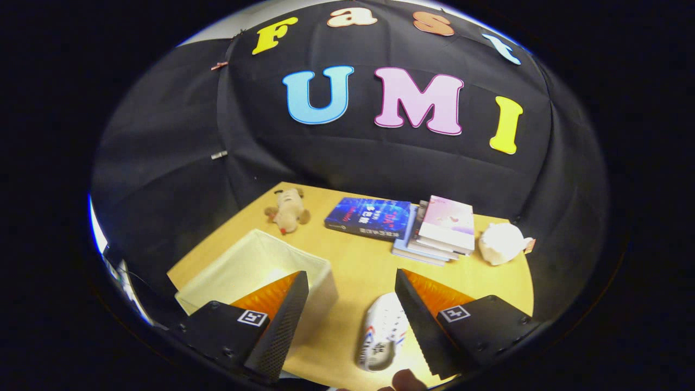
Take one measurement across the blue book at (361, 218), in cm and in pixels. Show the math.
Actual span ≈ 25.6 cm
Endpoints: (328, 216), (409, 222)
Apparent span = √((409 − 328)² + (222 − 216)²) = 81 px
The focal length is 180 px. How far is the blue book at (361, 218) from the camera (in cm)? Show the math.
Depth = focal length × actual span ÷ apparent span = 180 × 25.6 ÷ 81 = 56.9 cm
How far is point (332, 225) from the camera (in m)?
0.562
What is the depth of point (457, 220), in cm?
45.3
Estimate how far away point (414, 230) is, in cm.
47.4
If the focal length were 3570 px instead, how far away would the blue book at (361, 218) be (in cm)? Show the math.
Depth = focal length × actual span ÷ apparent span = 3570 × 25.6 ÷ 81 = 1128.3 cm
